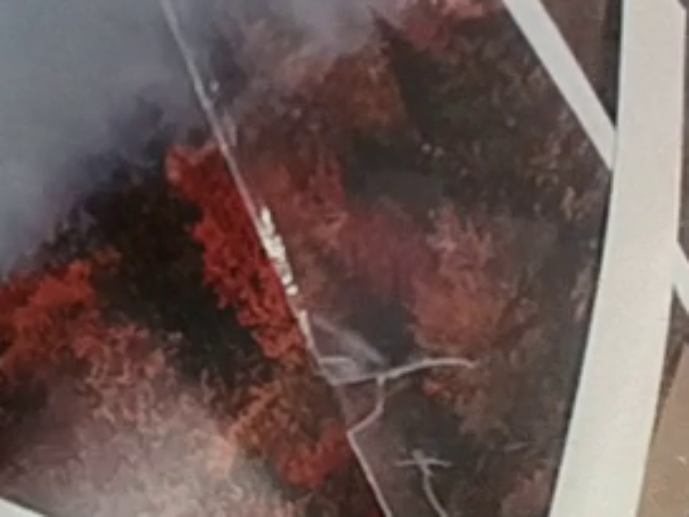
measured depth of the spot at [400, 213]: 20.9 cm
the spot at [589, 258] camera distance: 26.7 cm
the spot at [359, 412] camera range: 19.2 cm
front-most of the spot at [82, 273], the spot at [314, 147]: the spot at [82, 273]
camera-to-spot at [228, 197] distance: 17.4 cm
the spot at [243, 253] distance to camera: 17.5 cm
